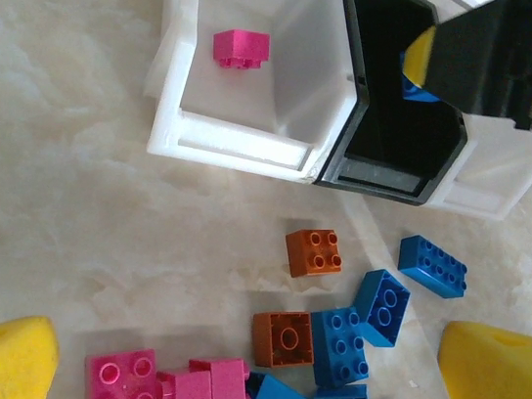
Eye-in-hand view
How long is the blue brick @ (423, 261) physically? Give it in inches.
Around 2.7 inches.
Planning a pinch grasp on the blue brick @ (423, 261): how wide is it? Give it in inches.
Around 1.3 inches.
What distance is the blue brick @ (423, 261) from the camera at? Give it in inches.
Around 12.6 inches.
